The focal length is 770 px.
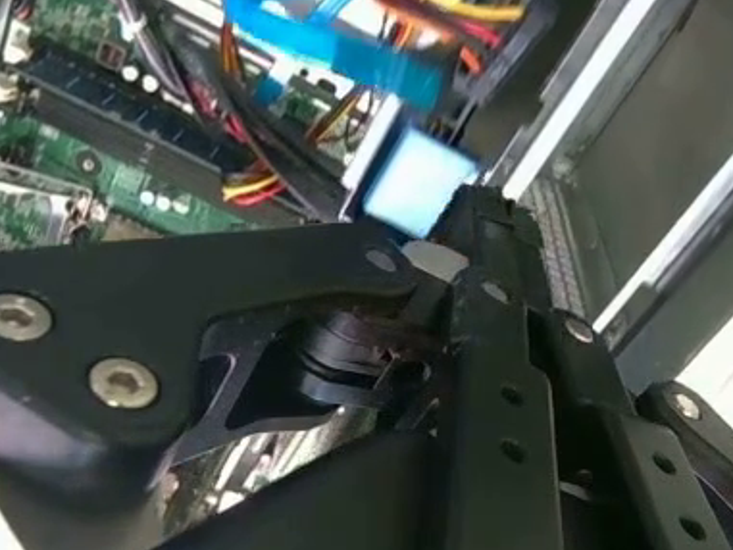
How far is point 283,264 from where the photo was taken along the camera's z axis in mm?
101

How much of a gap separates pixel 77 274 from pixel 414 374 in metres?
0.049

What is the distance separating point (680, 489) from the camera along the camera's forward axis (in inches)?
3.38

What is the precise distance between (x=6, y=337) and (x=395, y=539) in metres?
0.040

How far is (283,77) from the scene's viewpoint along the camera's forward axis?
11.49 inches

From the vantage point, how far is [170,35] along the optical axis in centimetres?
27.7

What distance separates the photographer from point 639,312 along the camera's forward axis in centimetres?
20.0

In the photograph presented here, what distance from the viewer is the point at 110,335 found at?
0.077 meters

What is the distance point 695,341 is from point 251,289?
14.6 cm

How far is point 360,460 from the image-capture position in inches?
3.17

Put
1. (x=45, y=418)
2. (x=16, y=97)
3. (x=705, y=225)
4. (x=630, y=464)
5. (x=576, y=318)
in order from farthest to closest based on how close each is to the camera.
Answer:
(x=16, y=97), (x=705, y=225), (x=576, y=318), (x=630, y=464), (x=45, y=418)

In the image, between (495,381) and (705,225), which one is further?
(705,225)

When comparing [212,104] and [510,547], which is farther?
[212,104]

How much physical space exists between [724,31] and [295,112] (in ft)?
0.591

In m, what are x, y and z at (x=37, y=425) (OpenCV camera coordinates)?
(-0.028, 0.013, 0.067)

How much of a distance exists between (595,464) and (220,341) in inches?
1.96

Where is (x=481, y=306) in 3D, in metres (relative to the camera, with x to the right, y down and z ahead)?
(0.017, 0.005, 0.109)

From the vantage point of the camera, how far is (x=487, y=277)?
120 millimetres

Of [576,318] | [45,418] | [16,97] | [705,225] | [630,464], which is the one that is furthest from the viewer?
[16,97]

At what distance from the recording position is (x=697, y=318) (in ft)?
0.635

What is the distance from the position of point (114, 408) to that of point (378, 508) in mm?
27

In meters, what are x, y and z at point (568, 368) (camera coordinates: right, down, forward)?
(0.030, 0.014, 0.112)

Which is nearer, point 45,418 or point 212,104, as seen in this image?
point 45,418
